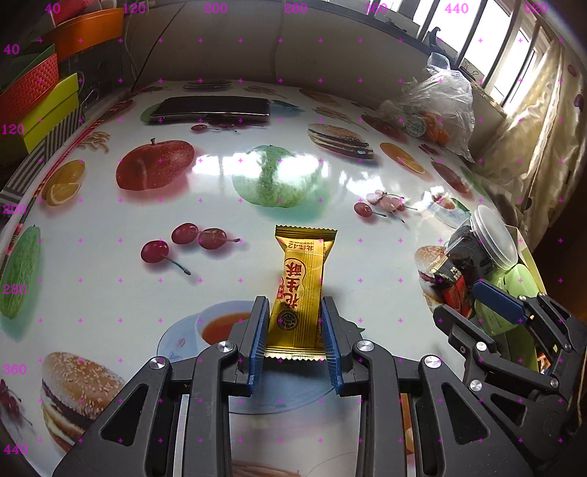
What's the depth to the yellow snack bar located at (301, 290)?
0.119 m
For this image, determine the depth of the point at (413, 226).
0.204 m
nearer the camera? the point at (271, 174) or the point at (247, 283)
the point at (247, 283)
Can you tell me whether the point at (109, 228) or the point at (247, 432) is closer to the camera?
the point at (247, 432)
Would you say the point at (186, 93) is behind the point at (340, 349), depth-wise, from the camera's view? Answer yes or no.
yes
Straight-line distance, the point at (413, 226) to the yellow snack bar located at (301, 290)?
0.151 m
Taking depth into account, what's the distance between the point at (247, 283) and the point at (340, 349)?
0.076 m
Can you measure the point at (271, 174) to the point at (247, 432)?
0.196 m
